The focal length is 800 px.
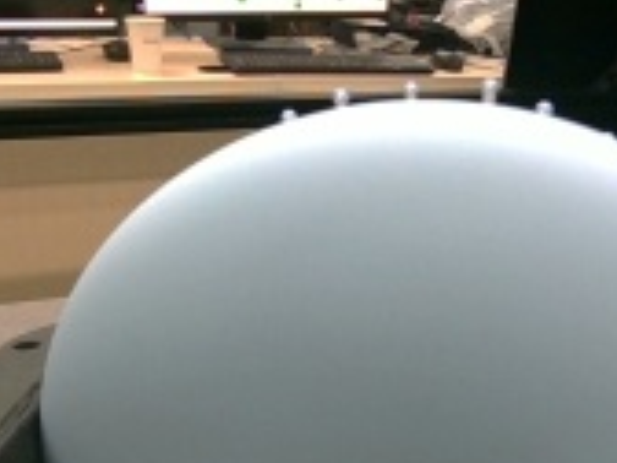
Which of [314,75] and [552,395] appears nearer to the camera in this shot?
[552,395]

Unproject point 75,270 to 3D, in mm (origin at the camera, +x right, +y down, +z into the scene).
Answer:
(-468, 80, 1616)

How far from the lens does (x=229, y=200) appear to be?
0.235 feet

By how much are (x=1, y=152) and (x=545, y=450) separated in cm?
153.8

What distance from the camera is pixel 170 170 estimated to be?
1618 mm

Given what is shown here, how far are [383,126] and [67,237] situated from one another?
1584 mm

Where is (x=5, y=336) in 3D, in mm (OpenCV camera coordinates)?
(-817, 285, 2150)

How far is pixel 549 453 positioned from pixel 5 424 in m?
0.051

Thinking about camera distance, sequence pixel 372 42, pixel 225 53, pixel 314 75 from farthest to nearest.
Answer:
pixel 372 42, pixel 225 53, pixel 314 75

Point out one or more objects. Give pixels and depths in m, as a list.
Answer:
- pale blue brush (438, 439): 0.065 m

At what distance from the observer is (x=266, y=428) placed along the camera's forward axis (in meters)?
0.067

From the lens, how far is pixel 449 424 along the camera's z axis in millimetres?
65

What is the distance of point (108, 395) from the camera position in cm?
7.2

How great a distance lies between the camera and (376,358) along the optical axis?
0.066 metres

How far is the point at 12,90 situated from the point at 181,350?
1104 mm

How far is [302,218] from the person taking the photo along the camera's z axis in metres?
0.069

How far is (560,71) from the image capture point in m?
1.309

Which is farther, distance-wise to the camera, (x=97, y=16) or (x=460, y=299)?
(x=97, y=16)
